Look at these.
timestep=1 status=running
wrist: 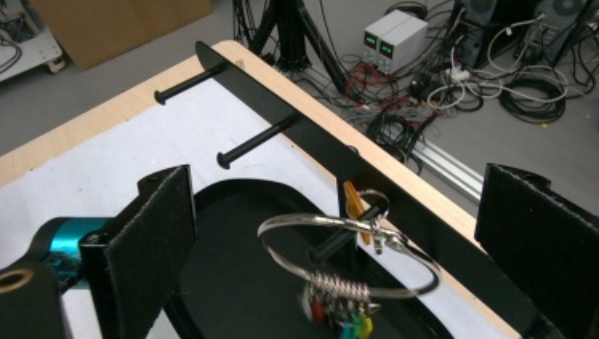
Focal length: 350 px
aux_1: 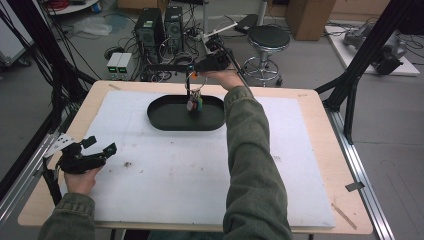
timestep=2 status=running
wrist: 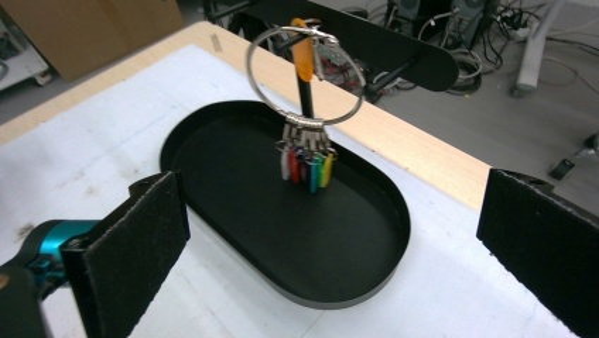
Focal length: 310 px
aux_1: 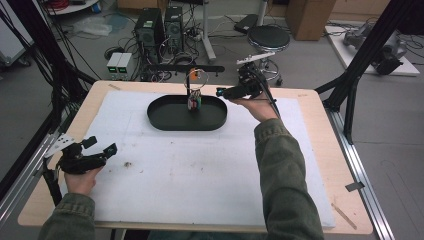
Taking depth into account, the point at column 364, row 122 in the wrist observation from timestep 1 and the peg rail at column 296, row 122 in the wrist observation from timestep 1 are 1216 mm apart.
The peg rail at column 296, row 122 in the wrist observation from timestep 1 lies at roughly 171 mm from the camera.
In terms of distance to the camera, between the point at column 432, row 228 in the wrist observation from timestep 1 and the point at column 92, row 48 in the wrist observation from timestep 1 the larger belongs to the point at column 92, row 48 in the wrist observation from timestep 1.
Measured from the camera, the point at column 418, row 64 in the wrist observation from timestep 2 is 171 mm away.
